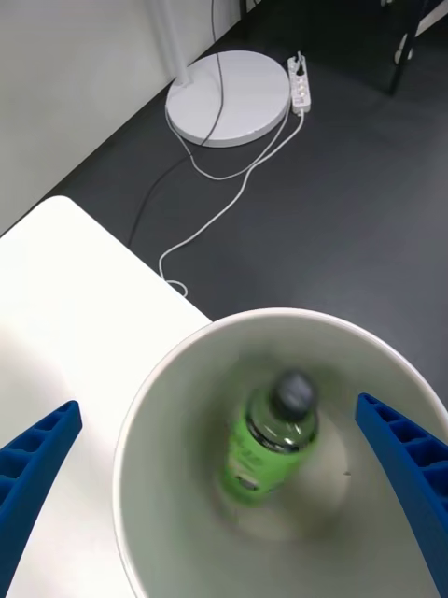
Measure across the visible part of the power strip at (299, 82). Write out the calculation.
Actual size ≈ 7.8 cm
Opposite edges: (290, 84), (308, 82)
Apparent size = sqrt((308 - 290)^2 + (84 - 82)^2) = 18 px
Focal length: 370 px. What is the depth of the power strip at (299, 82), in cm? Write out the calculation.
Distance = focal length * actual size / apparent size = 370 * 7.8 / 18 = 160.3 cm
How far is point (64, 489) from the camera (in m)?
0.45
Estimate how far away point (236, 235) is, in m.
1.40
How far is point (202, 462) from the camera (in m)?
0.39
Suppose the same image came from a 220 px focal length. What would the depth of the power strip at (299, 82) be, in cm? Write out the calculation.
Distance = focal length * actual size / apparent size = 220 * 7.8 / 18 = 95.3 cm
